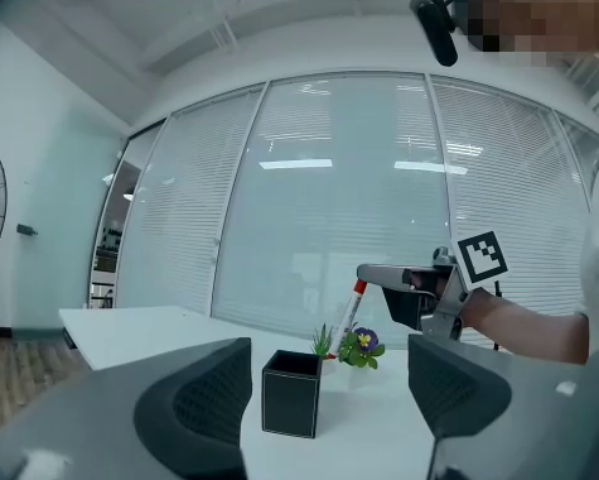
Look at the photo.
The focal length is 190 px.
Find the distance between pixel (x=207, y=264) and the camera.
97.7 cm.
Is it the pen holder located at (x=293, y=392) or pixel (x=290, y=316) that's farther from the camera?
Pixel (x=290, y=316).
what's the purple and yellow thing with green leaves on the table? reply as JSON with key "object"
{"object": "flower"}
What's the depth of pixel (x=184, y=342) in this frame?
54.2 cm.
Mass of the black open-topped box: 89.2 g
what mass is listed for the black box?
89.2 g
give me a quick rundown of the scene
A white table stands in a room with large glass panels and blinds behind it. On the table are a black open-topped box and some small plants, and a person's arm on the right is using a gripper device with a square black and white marker on it to hold a marker pen. Two dark gripper fingers show in the foreground.
